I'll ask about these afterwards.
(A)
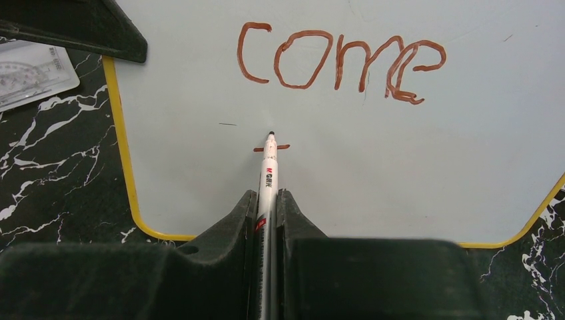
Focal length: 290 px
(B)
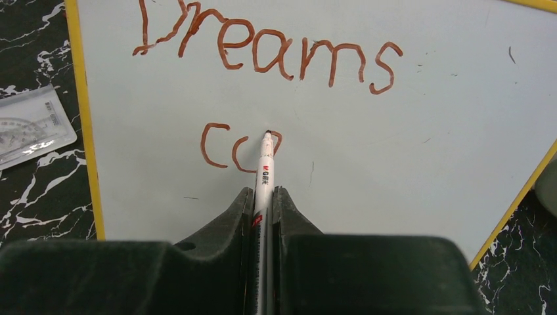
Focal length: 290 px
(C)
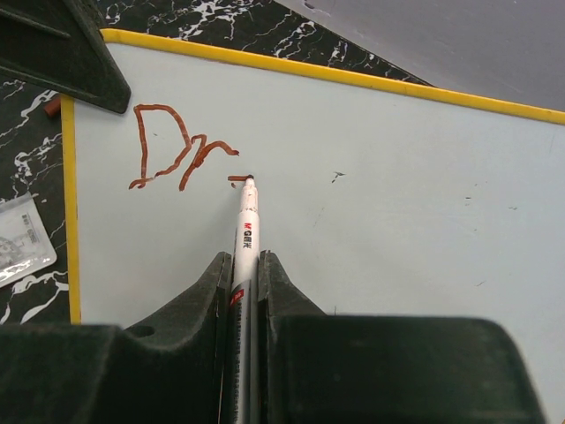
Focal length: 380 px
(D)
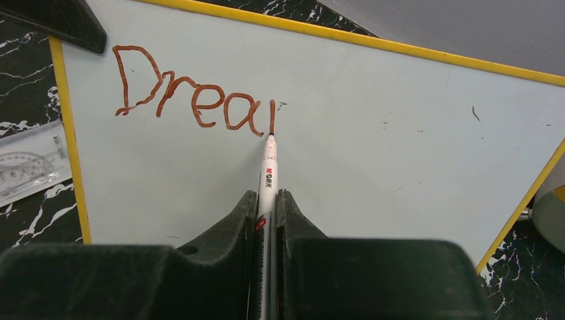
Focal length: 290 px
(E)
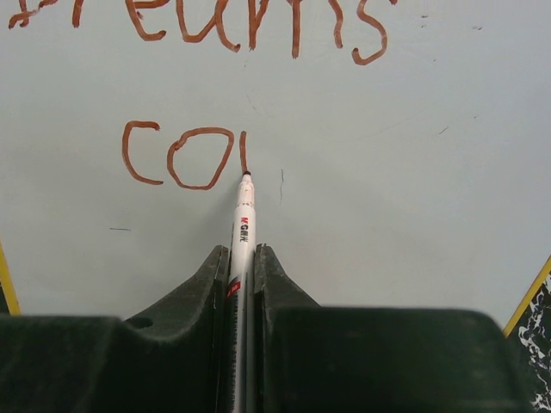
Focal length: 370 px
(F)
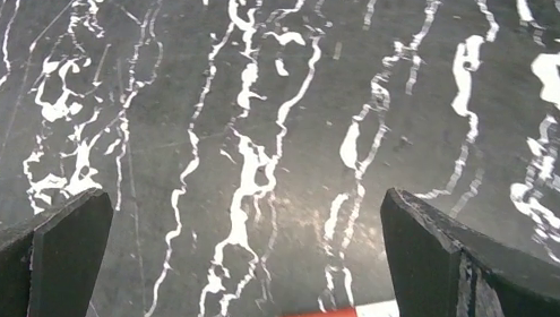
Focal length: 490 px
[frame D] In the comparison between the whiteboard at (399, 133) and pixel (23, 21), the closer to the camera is pixel (23, 21).
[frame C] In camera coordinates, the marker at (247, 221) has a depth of 6.2 in.
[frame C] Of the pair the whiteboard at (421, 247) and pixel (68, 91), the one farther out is the whiteboard at (421, 247).
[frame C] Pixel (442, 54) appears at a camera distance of 21.8 in.
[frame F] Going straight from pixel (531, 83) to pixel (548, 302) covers 10.3 in.
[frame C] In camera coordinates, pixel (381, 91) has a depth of 7.2 in.
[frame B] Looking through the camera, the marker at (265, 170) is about 6.0 in away.
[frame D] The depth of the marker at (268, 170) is 6.2 in.
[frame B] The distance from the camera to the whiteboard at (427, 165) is 8.8 in.
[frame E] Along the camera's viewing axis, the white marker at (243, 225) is 5.9 in out.
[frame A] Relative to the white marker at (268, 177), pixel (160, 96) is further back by 1.2 in.
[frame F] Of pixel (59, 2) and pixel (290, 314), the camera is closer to pixel (290, 314).
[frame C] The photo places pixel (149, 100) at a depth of 7.1 in.
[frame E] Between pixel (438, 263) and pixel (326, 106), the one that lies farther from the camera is pixel (438, 263).
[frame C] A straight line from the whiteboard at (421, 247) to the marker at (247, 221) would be 4.4 in long.
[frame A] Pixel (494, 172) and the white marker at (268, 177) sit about 7.4 in from each other.
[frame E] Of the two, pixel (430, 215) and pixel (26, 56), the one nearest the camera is pixel (26, 56).
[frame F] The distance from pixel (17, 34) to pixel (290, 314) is 9.6 in.
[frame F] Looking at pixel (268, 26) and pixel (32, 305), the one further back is pixel (268, 26).
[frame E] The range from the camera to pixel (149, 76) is 6.8 in.
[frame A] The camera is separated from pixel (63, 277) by 1.2 in.
